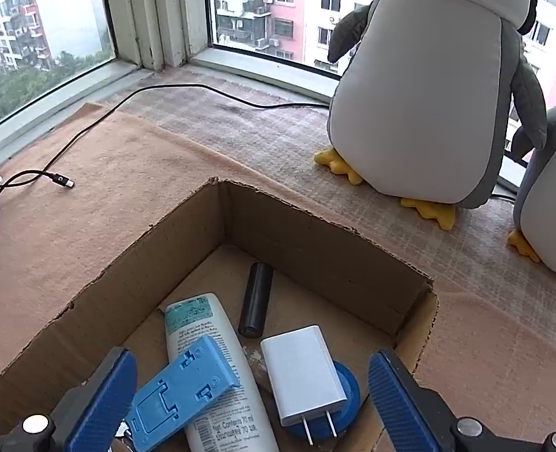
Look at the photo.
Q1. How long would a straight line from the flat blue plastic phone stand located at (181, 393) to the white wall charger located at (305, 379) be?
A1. 6.8 cm

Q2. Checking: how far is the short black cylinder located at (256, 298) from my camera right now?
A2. 22.8 cm

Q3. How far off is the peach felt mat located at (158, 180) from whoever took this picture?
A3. 33.7 cm

